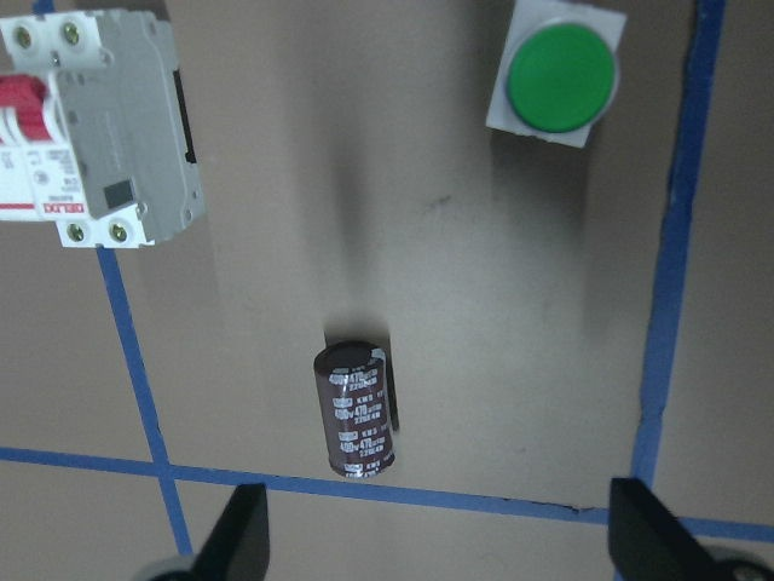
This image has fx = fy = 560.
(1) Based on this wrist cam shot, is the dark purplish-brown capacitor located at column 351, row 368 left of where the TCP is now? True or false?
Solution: True.
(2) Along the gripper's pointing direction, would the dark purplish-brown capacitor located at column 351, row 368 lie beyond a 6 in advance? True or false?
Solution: False.
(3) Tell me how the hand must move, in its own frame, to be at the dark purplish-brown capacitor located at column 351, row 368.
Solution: 1.1 in left / 0.8 in up / 2.5 in forward.
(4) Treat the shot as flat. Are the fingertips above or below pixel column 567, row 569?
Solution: Above.
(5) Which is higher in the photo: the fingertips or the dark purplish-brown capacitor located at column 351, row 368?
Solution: The dark purplish-brown capacitor located at column 351, row 368.
